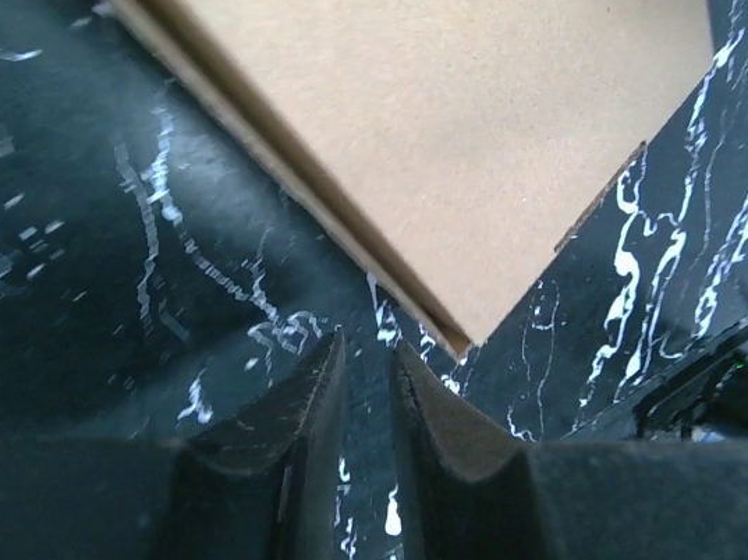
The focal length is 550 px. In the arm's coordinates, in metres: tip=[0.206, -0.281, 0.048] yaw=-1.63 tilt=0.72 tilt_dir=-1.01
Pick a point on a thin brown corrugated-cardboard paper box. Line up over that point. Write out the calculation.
Thin brown corrugated-cardboard paper box: pixel (445, 94)
Spot straight below the gripper: (309, 301)
Gap right in the picture ≈ 0.022 m
Gap up in the picture ≈ 0.064 m
Picture right, in the arm's axes = (cos(yaw), sin(yaw)) = (cos(-1.63), sin(-1.63)) = (-0.059, -0.998)
Picture up, in the arm's axes = (-sin(yaw), cos(yaw)) = (0.998, -0.059)
Move = gap right · picture right + gap up · picture up = 0.022 · (-0.059, -0.998) + 0.064 · (0.998, -0.059) = (0.063, -0.026) m
New position = tip + move = (0.206, -0.281) + (0.063, -0.026) = (0.269, -0.307) m
Length of the move = √(0.063² + (-0.026)²) = 0.068 m
Lined up already (within 0.02 m)? 0.068 ≥ 0.02, so no
